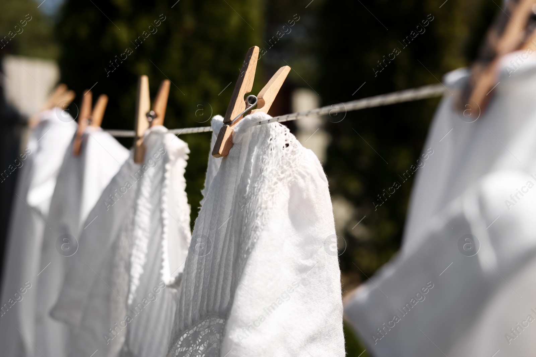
**Question:** Report the longest visible dimension of the wooden clothespin at [240, 101]. (in meters)
**Answer:** 0.068

**Question:** Give the depth of the wooden clothespin at [240, 101] relative to the camera. (in meters)
**Answer:** 0.416

